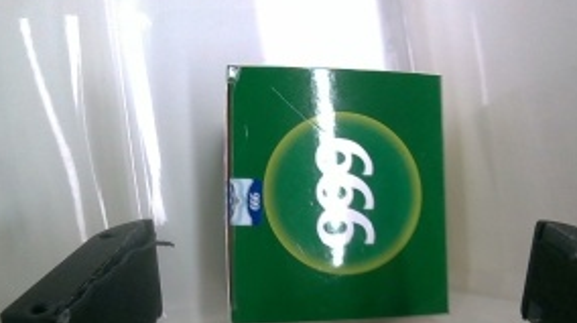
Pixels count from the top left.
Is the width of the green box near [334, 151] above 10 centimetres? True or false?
false
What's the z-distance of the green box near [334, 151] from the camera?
148 millimetres, roughly.
